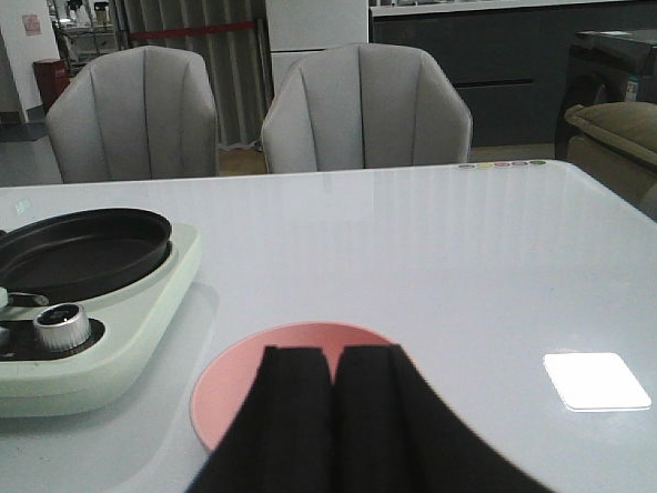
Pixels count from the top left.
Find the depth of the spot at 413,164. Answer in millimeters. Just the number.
1327
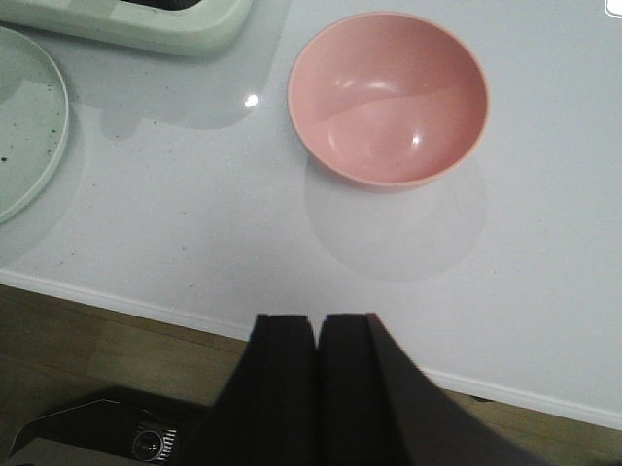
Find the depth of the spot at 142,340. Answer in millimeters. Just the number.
1124
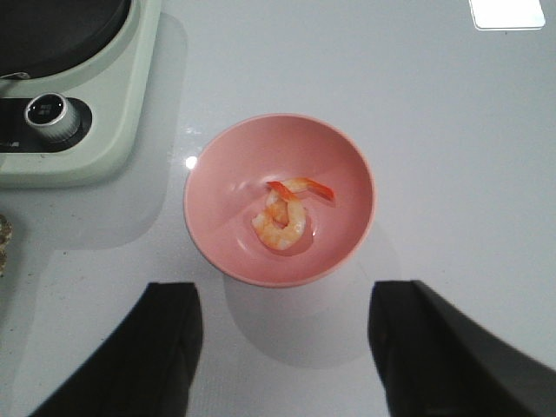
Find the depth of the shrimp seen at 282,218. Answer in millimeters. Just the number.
335
